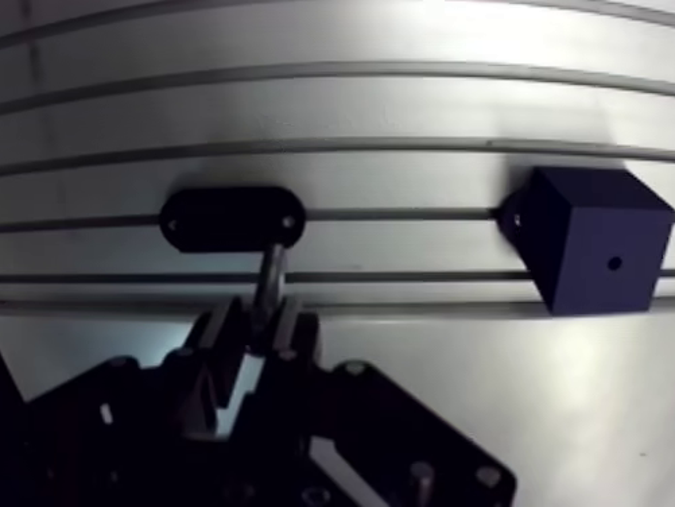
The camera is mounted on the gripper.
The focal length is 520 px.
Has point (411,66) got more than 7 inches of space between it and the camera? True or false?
True.

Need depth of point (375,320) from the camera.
Approx. 0.383 meters.

